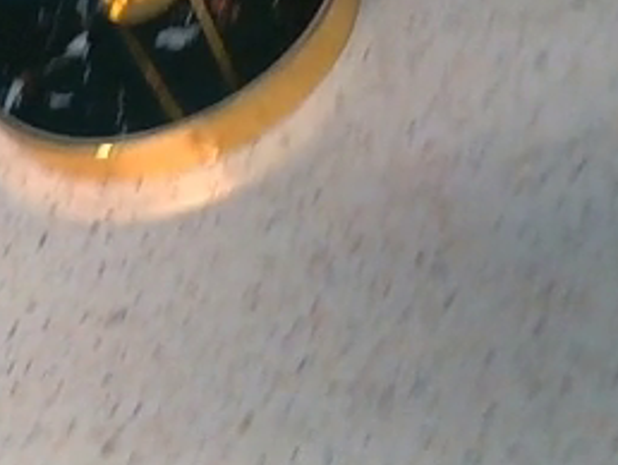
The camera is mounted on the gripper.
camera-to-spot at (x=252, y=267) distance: 0.298 m
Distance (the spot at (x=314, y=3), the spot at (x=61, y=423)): 0.162 m
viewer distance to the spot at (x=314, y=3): 0.322 m
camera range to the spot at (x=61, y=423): 0.285 m
